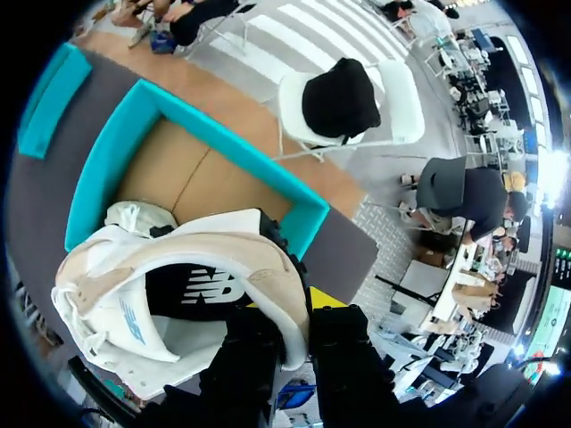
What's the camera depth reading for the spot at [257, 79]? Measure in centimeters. 102.4 cm
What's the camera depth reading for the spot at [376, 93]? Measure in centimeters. 143.9 cm
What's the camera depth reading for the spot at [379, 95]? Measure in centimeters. 146.0 cm
